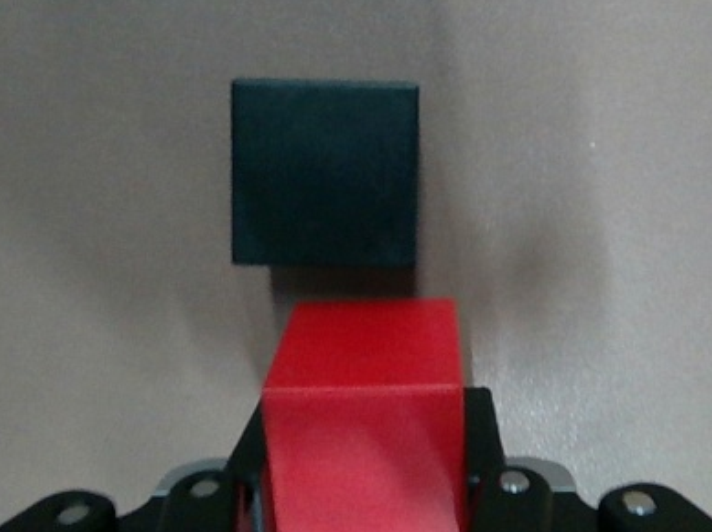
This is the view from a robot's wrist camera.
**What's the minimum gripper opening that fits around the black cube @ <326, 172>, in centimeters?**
About 3.6 centimeters, judging by the image.

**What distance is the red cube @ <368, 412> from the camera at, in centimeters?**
Looks like 12.0 centimeters.

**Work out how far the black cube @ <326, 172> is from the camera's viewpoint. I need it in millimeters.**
Maybe 137 millimeters.

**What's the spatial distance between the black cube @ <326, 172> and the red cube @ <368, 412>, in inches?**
approx 1.8 inches

